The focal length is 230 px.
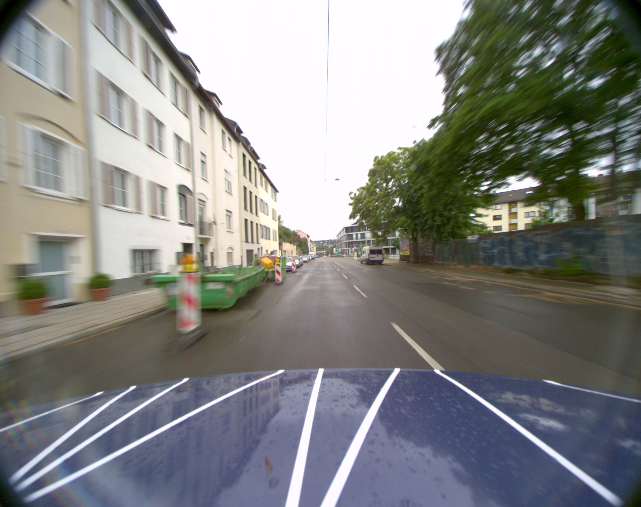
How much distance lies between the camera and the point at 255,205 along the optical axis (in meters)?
25.6

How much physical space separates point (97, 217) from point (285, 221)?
64211 millimetres

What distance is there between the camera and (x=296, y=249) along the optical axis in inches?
2548

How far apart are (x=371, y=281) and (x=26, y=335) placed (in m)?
13.1

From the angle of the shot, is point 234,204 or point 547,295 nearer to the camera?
point 547,295

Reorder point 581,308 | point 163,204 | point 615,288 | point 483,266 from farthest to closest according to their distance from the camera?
1. point 483,266
2. point 163,204
3. point 615,288
4. point 581,308

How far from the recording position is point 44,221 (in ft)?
21.3

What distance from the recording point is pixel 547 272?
407 inches

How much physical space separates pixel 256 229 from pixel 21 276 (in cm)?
2016

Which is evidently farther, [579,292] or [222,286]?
[579,292]

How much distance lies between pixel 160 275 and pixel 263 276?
16.2 ft

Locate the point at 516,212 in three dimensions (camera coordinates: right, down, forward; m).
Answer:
(48.21, -10.71, 55.78)

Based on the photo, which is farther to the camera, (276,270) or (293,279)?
(293,279)

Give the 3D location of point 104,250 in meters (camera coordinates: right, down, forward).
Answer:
(-8.03, -0.20, 8.33)

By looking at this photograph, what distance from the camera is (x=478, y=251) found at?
49.5ft

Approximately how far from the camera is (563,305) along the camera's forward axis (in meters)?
6.76

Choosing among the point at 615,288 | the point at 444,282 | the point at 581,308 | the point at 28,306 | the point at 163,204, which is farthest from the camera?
the point at 444,282

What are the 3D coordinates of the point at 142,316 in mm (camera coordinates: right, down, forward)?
(-5031, 1691, 6328)

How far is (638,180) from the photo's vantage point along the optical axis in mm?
7733

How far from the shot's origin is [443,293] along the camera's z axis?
935 cm

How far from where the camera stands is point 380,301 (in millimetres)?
8189

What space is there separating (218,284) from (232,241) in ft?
48.3

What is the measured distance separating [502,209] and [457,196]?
54.2 metres
